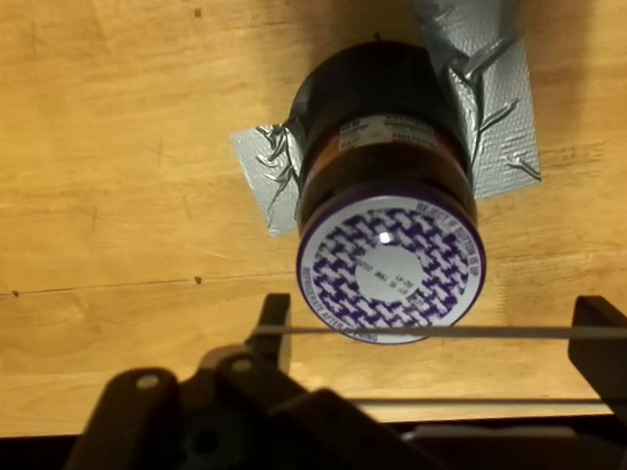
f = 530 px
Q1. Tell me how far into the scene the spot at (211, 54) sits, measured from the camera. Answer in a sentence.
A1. The camera is separated from the spot at (211, 54) by 0.280 m.

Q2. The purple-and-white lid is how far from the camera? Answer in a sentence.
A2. From the viewpoint of this photo, the purple-and-white lid is 0.183 m away.

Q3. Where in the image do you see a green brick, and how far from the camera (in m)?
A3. This photo doesn't show any green brick.

